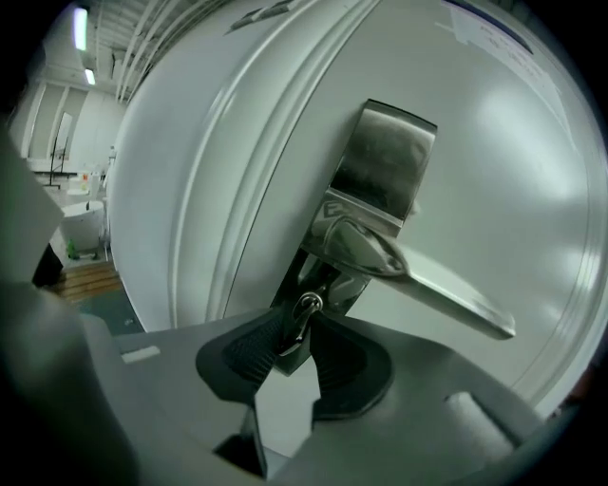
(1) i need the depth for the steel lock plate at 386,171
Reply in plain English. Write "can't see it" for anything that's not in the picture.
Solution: The distance between the lens and the steel lock plate at 386,171 is 9.8cm.
